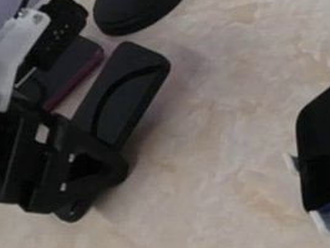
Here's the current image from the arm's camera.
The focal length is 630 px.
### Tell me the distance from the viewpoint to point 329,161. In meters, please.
The depth is 0.352 meters.

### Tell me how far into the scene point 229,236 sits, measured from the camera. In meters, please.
Looks like 0.391 meters.

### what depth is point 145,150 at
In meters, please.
It's roughly 0.491 meters from the lens.

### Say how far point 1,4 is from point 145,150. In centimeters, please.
roughly 42.0 centimeters

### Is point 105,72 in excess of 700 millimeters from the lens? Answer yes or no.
no

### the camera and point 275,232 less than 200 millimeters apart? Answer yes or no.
no

